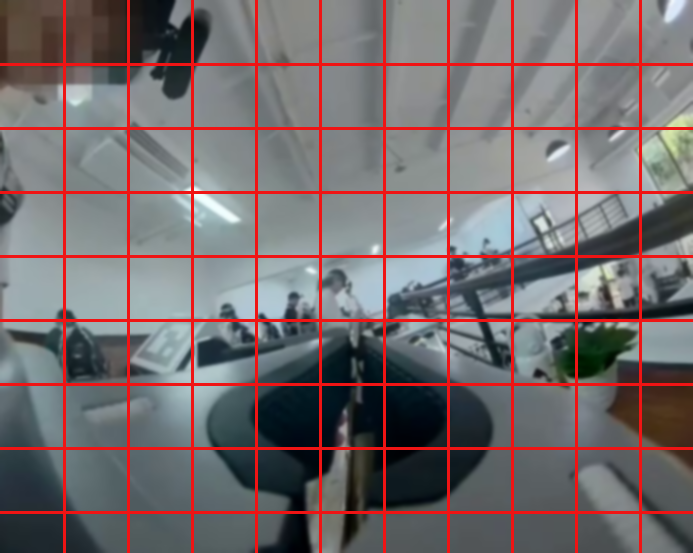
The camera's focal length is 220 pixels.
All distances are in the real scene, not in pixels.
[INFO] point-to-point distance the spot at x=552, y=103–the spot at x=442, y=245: 367 cm
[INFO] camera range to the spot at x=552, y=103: 245 cm
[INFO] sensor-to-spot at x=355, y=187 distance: 395 cm
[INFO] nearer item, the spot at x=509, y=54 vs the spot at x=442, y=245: the spot at x=509, y=54
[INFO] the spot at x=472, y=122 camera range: 311 cm
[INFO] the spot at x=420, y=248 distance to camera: 420 cm
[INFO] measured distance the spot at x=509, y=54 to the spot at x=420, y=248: 361 cm
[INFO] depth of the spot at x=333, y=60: 172 cm
